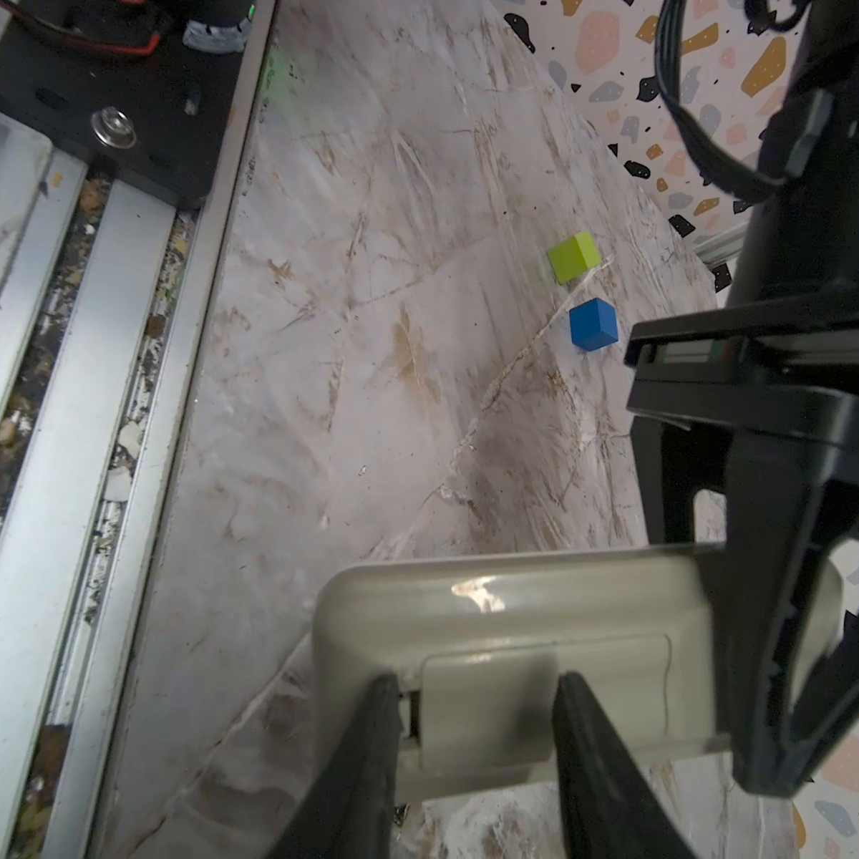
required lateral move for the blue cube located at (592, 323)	Right.
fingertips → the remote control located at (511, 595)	20 mm.
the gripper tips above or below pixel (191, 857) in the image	Above.
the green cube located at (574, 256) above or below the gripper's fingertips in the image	Above.
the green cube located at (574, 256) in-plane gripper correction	Right: 85 mm / up: 21 mm.
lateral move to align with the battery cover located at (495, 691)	Right: 4 mm.
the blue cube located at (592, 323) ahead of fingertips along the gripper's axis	340 mm.
